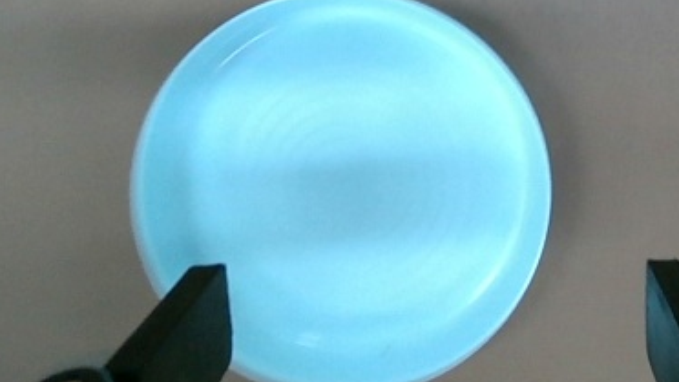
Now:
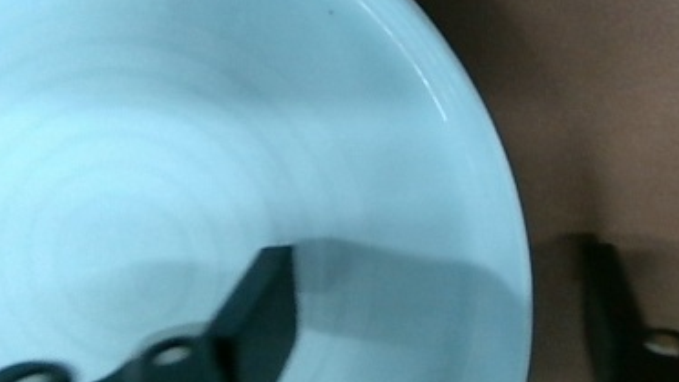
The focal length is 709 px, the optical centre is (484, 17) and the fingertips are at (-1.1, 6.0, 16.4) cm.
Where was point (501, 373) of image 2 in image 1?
[541, 216]
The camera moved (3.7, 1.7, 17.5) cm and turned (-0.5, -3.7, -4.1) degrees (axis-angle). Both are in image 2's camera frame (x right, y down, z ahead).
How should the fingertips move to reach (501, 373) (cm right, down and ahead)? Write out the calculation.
In image 1: (541, 216)
Lens distortion: small
Corrected for the turn = (541, 216) rotated by (0.5, 3.7, 4.1) degrees = (573, 216)
Parallax in y = 216 − 373 = -157 px
Pixels from centre = 216 − 17 = 199 px
Depth = (focal length × move down − pixels from centre × move ahead) / parallax = (709 × 1.7 − 199 × 17.5) / (-157) = (1205.3 − 3482.5) / (-157) = -2277.2 / (-157) = 14.5 cm
Right of the camera = (x − centre x) × depth / focal length = (501 − 484) × 14.5 / 709 = 0.3 cm
Down from the camera = (y − centre y) × depth / focal length = (373 − 17) × 14.5 / 709 = 7.3 cm
From the fingertips = (right, down, depth) − fingertips = (0.3, 7.3, 14.5) − (-1.1, 6.0, 16.4) = (1.4, 1.3, -1.9) cm
Between the fingers? maybe
